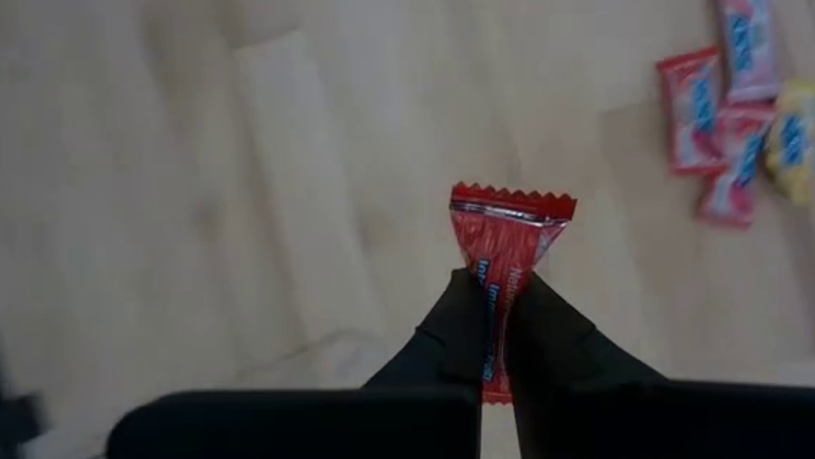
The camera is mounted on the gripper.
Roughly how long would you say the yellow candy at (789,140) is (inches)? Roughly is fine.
Approx. 2 in

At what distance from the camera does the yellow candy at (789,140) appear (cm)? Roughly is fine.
Approx. 22 cm

